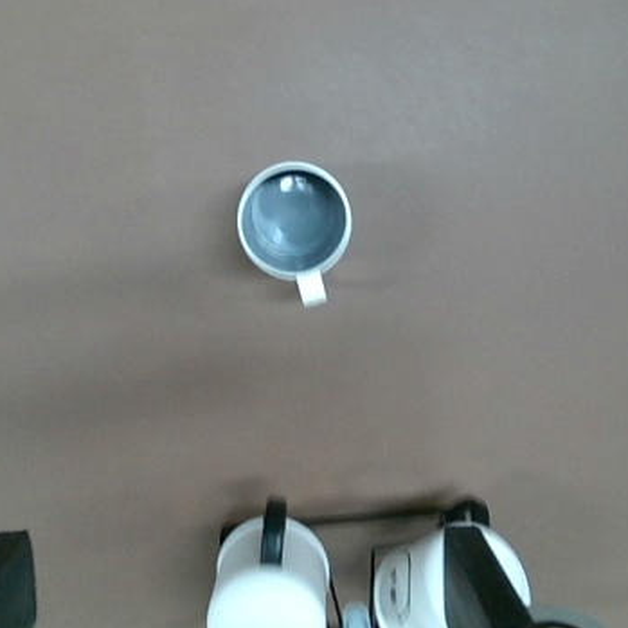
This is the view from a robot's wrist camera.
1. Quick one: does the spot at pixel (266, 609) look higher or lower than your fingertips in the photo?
lower
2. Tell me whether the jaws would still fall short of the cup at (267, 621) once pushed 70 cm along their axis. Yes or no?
no
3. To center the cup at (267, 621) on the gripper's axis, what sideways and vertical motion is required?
right: 0.1 cm, then down: 21.2 cm
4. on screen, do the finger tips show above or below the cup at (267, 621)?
above
